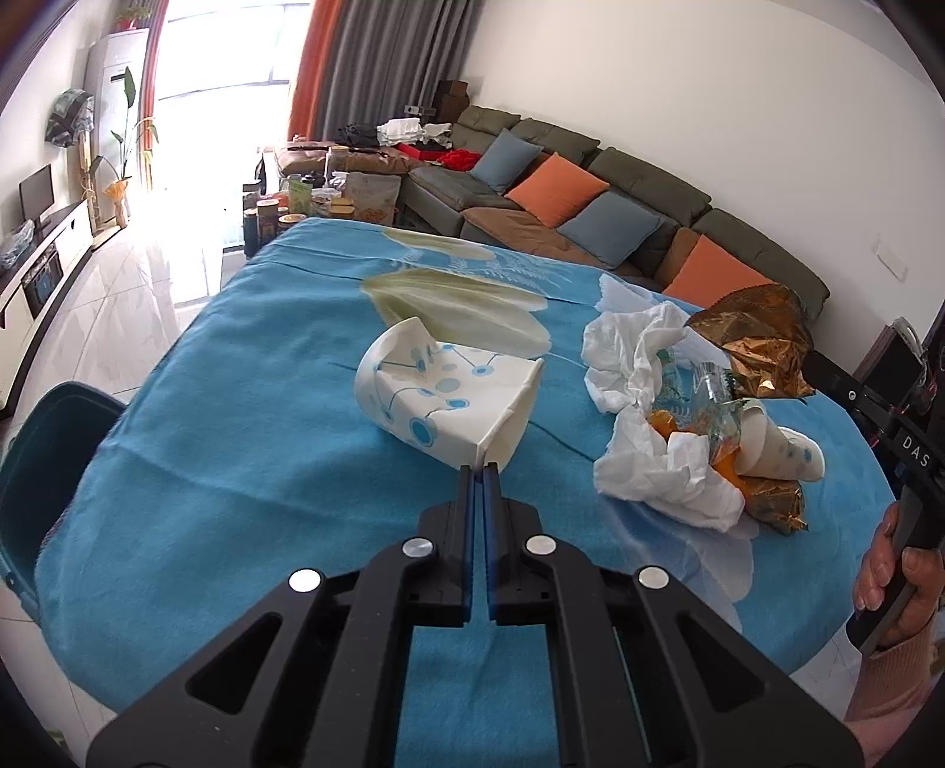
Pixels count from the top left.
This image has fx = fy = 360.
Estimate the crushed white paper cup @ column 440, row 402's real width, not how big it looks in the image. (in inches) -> 2.9 inches
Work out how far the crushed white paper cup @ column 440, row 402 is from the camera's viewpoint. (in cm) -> 14.0 centimeters
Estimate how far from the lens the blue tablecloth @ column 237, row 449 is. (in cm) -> 13.6 centimeters
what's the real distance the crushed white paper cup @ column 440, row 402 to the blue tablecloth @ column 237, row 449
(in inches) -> 3.8 inches
